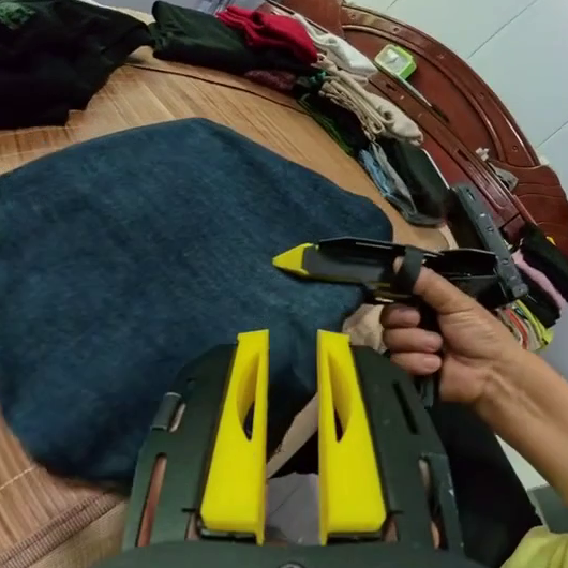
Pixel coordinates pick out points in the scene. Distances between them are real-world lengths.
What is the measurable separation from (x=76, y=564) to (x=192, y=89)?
1048mm

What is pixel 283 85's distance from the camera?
1352mm

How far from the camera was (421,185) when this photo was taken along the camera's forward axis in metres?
1.083

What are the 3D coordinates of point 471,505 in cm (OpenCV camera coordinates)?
(26.9, 29.9, 30.0)

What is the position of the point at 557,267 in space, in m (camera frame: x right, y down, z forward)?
(1.238, -0.141, 1.054)

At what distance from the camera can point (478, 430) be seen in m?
0.401

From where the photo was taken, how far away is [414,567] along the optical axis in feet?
0.123

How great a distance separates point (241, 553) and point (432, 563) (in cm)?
3.9

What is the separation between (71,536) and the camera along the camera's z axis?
0.143 metres

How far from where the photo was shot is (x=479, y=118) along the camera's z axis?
58.62 inches

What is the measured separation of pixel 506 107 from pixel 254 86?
4.708ft

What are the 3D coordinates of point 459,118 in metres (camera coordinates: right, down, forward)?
(1.039, -1.058, 1.559)

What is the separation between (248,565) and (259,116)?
109.5cm

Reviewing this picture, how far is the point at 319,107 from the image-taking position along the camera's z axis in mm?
1350

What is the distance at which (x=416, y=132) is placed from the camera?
1.332m

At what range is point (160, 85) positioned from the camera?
28.39 inches
